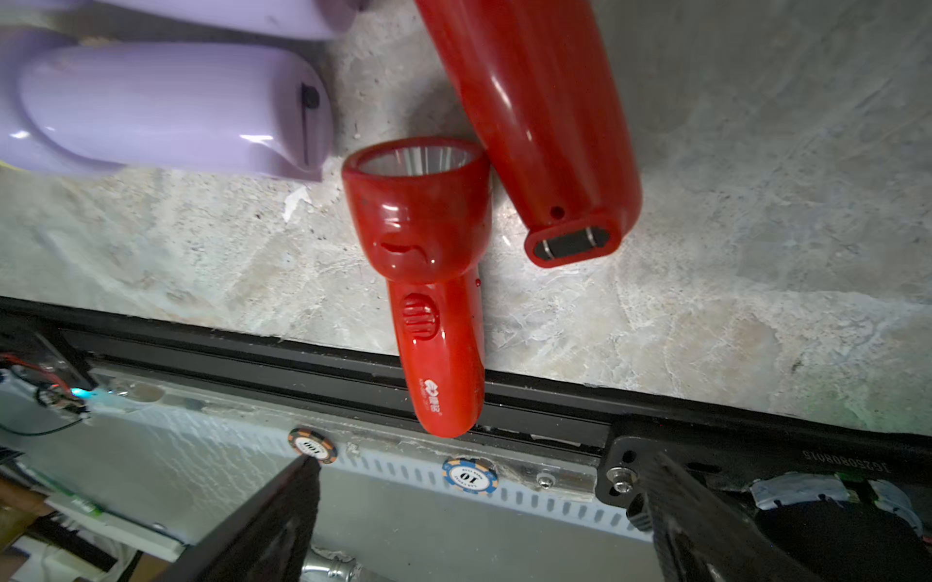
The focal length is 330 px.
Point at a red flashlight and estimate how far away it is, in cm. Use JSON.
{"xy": [419, 197], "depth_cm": 9.1}
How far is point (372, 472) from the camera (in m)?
0.263
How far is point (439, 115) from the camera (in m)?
0.116
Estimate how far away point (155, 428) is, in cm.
30.9
